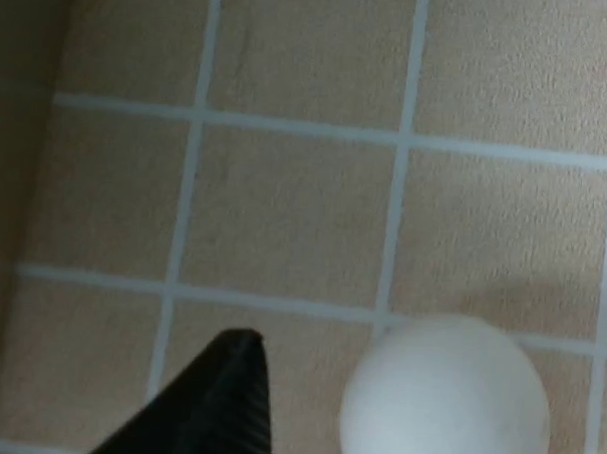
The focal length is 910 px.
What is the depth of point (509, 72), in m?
0.196
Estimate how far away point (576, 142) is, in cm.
19.3
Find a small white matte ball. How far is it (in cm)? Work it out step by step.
Pixel: (445, 414)
Edge pixels: (342, 408), (548, 408)
Size in the image = 548 - 342 = 206 px
Physical size ≈ 3.8 cm
Depth = focal length · physical size / size in the image = 910 · 3.8 / 206 = 16.8 cm
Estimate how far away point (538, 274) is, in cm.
19.2
